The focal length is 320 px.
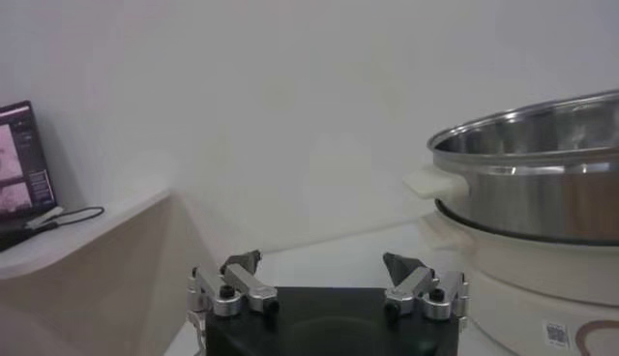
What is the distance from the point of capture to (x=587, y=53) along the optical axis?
59.0 cm

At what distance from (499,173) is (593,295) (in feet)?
0.393

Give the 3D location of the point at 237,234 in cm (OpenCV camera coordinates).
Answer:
(-17.1, 12.8, 74.0)

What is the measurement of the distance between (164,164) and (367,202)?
0.461 meters

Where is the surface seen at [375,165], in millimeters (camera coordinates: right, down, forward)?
(138, -29, 681)

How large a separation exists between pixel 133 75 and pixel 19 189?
36.8 centimetres

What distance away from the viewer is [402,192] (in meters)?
0.689

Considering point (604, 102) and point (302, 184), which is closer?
point (604, 102)

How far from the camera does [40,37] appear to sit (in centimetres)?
67.2

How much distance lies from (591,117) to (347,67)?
398 millimetres

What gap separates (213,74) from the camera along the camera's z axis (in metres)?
0.663

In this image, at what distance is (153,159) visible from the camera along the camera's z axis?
28.10 inches

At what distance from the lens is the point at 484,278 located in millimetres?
335

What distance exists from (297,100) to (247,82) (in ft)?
0.364

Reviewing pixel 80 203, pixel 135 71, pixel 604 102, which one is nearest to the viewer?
pixel 604 102

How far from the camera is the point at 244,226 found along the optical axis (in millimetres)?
734

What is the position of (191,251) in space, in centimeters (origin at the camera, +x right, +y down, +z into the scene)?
(-28.4, 17.1, 75.8)

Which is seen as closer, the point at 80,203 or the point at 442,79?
the point at 442,79

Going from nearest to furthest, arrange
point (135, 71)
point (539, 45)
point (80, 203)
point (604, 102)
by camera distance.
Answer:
point (604, 102)
point (539, 45)
point (135, 71)
point (80, 203)

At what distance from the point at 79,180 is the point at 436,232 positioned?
2.572ft

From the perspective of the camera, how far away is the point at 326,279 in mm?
574

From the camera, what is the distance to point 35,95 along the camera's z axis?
27.61 inches

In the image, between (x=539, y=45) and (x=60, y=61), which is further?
(x=60, y=61)
